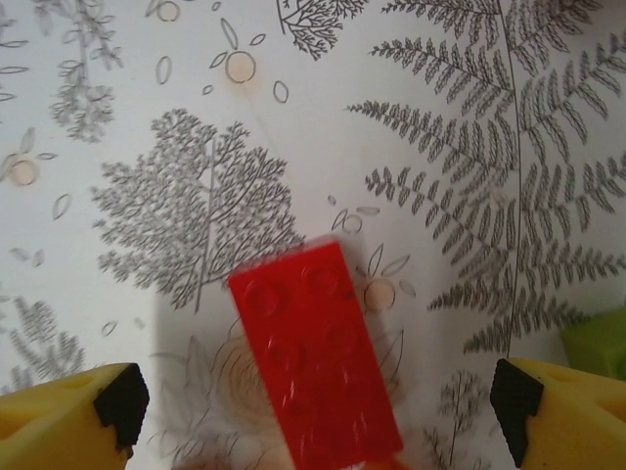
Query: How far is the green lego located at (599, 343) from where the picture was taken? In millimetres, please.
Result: 114 mm
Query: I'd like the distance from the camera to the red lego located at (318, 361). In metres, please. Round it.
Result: 0.10 m
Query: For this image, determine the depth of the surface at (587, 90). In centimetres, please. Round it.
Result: 12 cm
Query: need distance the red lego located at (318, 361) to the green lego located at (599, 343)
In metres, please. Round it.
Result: 0.09 m
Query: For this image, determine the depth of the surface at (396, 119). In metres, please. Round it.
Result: 0.12 m
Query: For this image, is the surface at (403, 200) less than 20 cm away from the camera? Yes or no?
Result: yes
